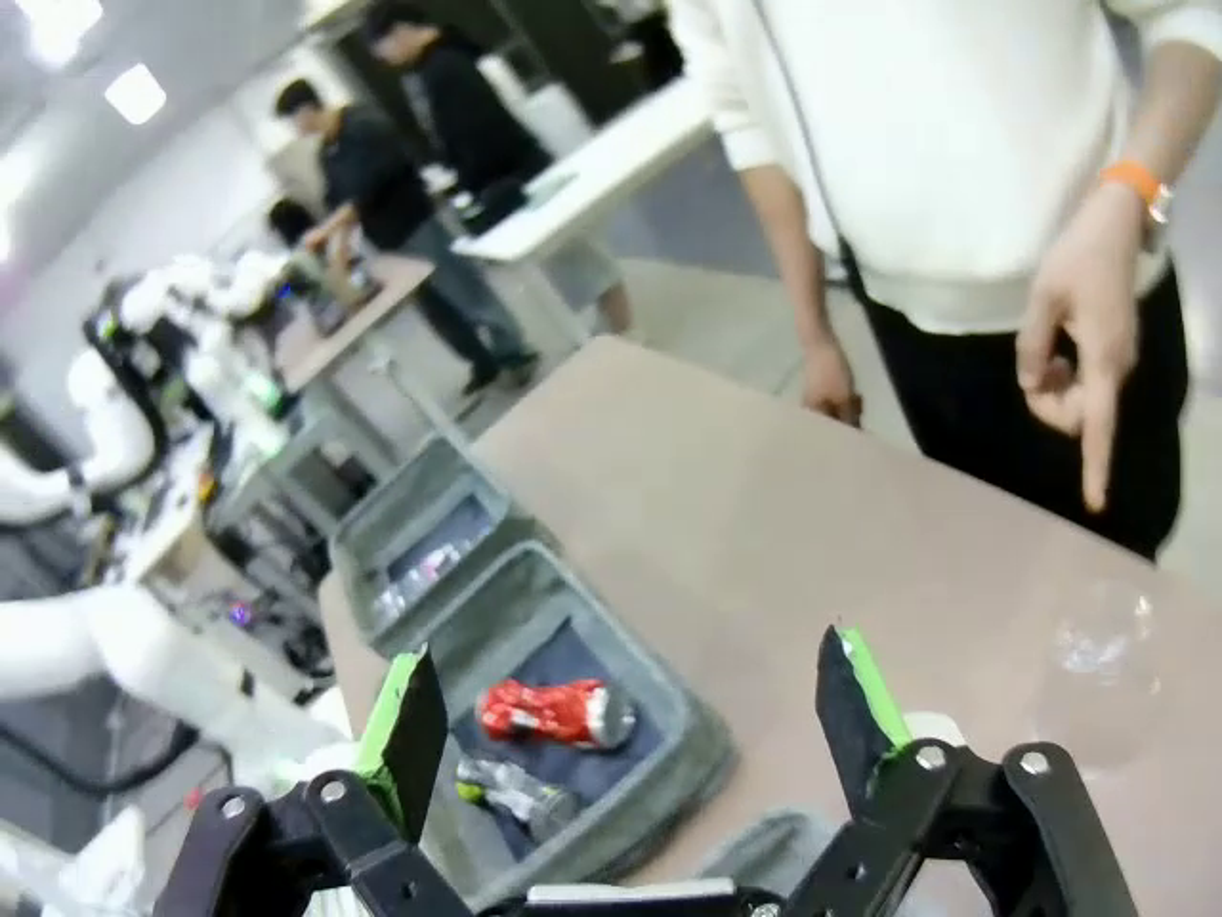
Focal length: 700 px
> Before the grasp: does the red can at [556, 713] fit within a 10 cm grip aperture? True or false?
true
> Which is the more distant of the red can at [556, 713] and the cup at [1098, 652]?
Of the pair the red can at [556, 713] and the cup at [1098, 652], the one farther out is the red can.
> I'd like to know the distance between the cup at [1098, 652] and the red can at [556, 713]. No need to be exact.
The real-world distance between the cup at [1098, 652] and the red can at [556, 713] is approximately 0.41 m.
